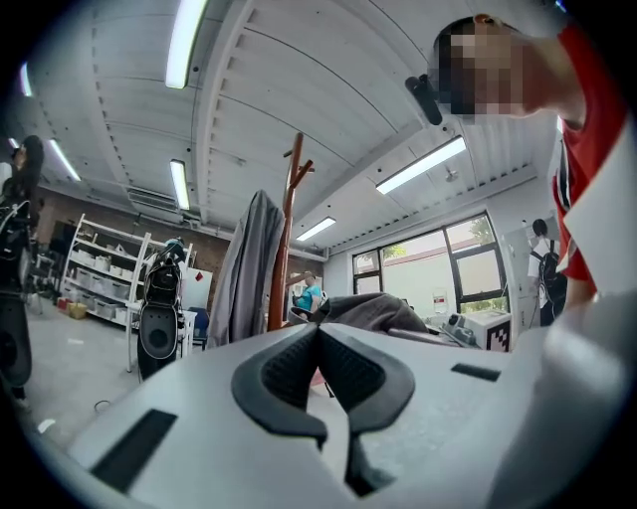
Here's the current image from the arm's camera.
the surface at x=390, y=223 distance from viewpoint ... 11.2 feet
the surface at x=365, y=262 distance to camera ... 13.9 feet
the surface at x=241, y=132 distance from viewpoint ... 4.6 feet
